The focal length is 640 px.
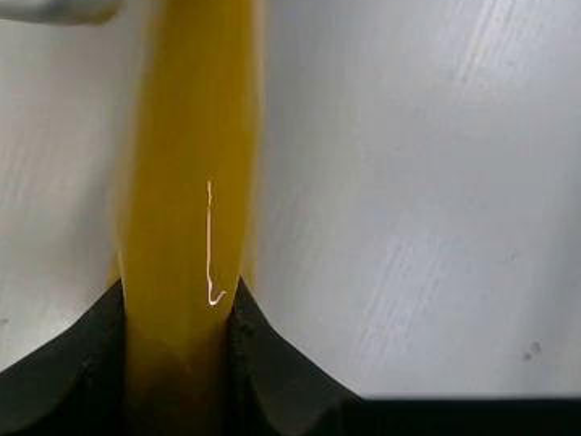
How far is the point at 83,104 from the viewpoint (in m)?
0.232

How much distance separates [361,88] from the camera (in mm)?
253

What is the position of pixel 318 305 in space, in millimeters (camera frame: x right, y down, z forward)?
(10, 35, 257)

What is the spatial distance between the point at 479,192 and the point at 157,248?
0.179 m

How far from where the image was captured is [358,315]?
0.261 m

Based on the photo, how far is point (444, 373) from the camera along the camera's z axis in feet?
0.886

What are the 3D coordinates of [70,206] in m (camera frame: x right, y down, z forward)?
(-0.084, -0.004, 0.234)

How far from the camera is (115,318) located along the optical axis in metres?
0.112

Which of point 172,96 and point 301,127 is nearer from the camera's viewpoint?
point 172,96

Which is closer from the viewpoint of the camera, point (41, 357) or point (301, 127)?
point (41, 357)

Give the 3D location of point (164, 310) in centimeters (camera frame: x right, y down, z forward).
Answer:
(-2.4, 1.7, 11.8)

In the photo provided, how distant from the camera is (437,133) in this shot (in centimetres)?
26.1

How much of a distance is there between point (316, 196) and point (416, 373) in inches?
3.30

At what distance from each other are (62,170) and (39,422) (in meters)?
0.183

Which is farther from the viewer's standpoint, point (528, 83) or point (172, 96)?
point (528, 83)

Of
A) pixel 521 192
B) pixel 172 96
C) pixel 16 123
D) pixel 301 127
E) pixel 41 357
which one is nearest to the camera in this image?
pixel 41 357

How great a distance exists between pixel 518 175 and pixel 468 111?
0.034 meters

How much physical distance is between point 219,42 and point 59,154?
0.428 feet

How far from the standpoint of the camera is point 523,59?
26.6cm

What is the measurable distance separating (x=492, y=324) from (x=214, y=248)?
7.20 inches

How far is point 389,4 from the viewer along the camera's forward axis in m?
0.253

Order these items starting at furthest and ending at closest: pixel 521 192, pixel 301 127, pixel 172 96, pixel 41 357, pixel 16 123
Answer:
pixel 521 192 > pixel 301 127 > pixel 16 123 > pixel 172 96 > pixel 41 357

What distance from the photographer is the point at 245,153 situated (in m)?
0.128
